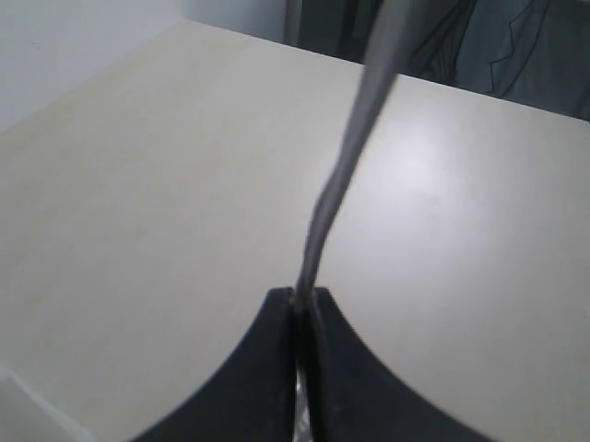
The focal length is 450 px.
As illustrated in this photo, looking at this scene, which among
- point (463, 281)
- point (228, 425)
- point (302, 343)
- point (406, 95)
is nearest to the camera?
point (228, 425)

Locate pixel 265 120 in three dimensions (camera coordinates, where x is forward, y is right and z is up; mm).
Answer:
(620, -39, 110)

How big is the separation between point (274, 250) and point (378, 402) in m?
0.38

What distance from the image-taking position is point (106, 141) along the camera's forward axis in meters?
0.55

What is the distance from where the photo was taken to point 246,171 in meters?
0.53

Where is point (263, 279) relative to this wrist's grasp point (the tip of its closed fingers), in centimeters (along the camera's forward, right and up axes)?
(29.9, -3.0, -4.1)

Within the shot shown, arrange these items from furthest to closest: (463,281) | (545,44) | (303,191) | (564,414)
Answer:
(545,44)
(303,191)
(463,281)
(564,414)

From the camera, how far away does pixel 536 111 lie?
0.71m

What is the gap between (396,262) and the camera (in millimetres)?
449

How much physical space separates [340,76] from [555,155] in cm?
33.2

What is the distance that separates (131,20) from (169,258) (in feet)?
1.50

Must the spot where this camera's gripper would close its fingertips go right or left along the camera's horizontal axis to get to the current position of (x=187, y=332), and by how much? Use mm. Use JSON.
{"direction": "left", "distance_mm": 88}

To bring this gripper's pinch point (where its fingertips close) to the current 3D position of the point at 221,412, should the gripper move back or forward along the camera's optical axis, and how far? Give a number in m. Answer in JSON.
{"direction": "back", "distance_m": 0.055}

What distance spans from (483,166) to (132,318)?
453 millimetres

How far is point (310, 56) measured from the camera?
0.78 m

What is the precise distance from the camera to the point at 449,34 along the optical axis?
7.339 feet

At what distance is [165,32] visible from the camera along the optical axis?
800 mm

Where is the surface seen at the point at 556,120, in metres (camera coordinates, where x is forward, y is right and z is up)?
(0.692, 0.397, 0.121)

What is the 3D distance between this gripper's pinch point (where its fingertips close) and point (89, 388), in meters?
0.28

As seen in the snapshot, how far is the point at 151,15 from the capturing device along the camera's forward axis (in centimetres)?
75.3

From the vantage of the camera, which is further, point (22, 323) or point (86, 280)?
point (86, 280)

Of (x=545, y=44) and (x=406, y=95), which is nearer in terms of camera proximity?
(x=406, y=95)

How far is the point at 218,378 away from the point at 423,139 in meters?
0.59

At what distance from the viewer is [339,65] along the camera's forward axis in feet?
2.52

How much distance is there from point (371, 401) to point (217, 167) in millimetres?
482

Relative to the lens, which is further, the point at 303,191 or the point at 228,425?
the point at 303,191

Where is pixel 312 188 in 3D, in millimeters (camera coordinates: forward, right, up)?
(521, 21, 14)
